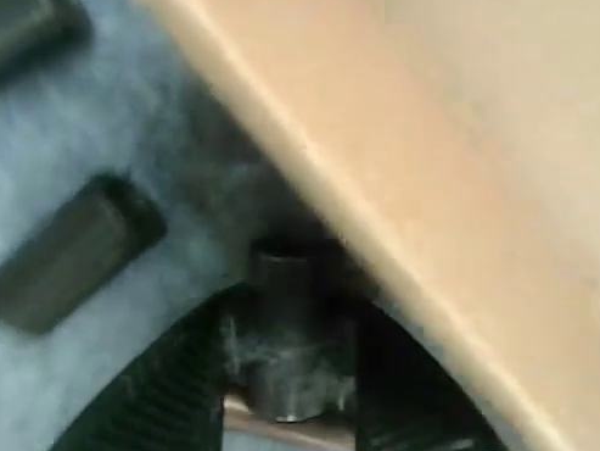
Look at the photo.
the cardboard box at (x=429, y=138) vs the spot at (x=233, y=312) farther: The spot at (x=233, y=312)
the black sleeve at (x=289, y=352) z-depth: 106 mm
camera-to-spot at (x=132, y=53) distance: 109 mm
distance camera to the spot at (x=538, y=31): 102 mm
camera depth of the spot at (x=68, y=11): 94 mm
